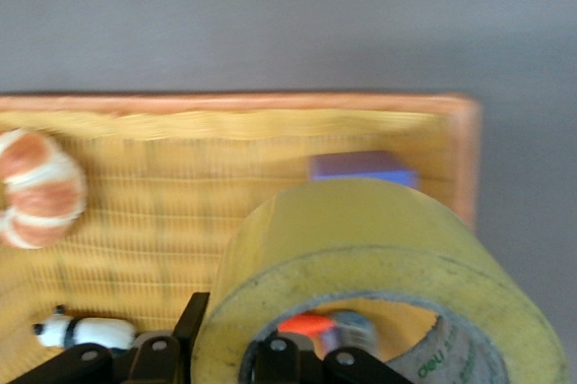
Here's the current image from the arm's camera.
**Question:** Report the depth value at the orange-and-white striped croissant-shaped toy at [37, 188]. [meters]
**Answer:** 0.290 m

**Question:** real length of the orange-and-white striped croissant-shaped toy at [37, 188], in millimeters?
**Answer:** 92 mm

